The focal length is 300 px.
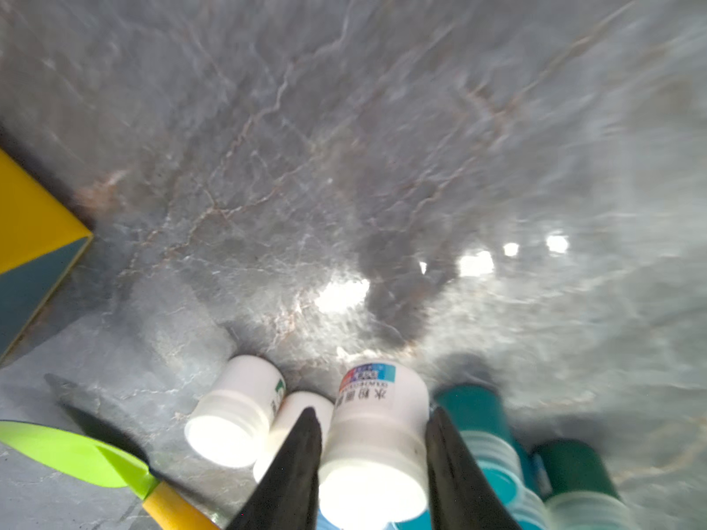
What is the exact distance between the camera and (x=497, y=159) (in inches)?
3.57

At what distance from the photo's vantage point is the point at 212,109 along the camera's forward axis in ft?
0.331

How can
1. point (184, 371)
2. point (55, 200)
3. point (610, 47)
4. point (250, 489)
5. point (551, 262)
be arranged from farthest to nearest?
point (250, 489), point (184, 371), point (55, 200), point (551, 262), point (610, 47)

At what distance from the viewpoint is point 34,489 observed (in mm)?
297

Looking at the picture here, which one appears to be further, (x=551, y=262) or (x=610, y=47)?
(x=551, y=262)

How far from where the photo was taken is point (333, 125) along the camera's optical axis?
9.6 centimetres

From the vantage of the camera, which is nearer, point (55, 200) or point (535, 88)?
point (535, 88)

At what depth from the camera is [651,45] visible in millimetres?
71

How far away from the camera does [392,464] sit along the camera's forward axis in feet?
0.246

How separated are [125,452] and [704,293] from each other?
0.317 meters

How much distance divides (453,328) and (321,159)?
0.268ft

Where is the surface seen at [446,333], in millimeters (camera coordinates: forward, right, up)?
(125, 40, -27)

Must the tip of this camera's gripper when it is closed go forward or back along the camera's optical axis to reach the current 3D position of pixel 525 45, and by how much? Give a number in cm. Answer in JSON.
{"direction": "back", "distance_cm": 1.9}

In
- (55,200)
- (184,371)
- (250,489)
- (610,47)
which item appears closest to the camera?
(610,47)

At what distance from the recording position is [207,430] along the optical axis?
0.430 feet

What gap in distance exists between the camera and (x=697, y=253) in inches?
3.59

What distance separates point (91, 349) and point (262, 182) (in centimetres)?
15.2

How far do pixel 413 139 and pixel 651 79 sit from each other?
2.51 inches

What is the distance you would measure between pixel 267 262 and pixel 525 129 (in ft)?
0.336

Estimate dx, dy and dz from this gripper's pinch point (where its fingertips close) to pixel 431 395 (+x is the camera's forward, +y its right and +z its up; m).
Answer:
(0.048, 0.033, -0.010)

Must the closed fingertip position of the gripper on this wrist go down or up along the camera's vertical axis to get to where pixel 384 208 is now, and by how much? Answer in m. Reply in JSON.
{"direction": "up", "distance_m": 0.068}

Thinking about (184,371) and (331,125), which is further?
(184,371)

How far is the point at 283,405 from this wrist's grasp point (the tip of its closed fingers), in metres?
0.074

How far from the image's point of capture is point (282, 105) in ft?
0.315

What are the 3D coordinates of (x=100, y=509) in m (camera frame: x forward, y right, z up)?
(0.292, -0.233, -0.211)

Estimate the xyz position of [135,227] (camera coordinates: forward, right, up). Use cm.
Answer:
(13.0, -9.2, 1.5)

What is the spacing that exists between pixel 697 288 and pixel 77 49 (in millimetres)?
221
